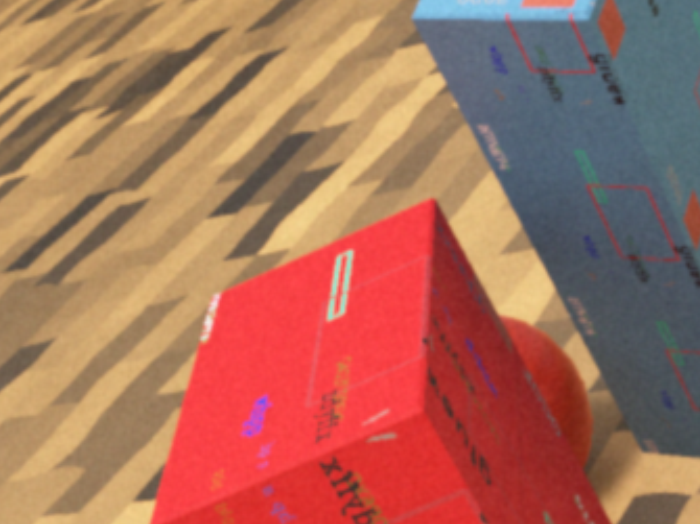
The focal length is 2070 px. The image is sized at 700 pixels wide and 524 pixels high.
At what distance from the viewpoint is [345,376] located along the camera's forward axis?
0.412 m

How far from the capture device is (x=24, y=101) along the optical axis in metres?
1.523

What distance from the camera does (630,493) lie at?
647 millimetres

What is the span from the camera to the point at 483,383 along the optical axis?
0.441 meters

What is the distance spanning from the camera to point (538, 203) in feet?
1.506

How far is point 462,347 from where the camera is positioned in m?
0.436

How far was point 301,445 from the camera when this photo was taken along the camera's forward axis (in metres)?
0.395

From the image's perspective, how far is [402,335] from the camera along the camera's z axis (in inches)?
16.37
